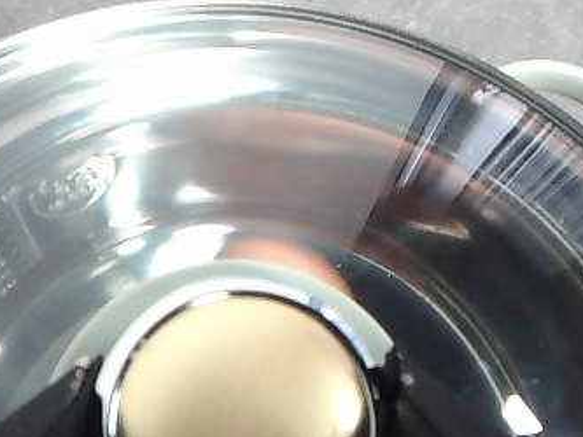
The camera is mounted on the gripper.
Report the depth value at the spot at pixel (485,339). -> Estimated at 211 millimetres.
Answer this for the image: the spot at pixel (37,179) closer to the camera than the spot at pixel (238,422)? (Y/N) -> N
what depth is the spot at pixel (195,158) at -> I'd say 198 millimetres.
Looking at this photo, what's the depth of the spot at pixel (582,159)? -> The camera is 192 millimetres from the spot at pixel (582,159).
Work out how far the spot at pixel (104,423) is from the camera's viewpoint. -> Roughly 113 millimetres from the viewpoint.
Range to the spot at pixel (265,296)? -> The camera is 118 millimetres from the spot at pixel (265,296).
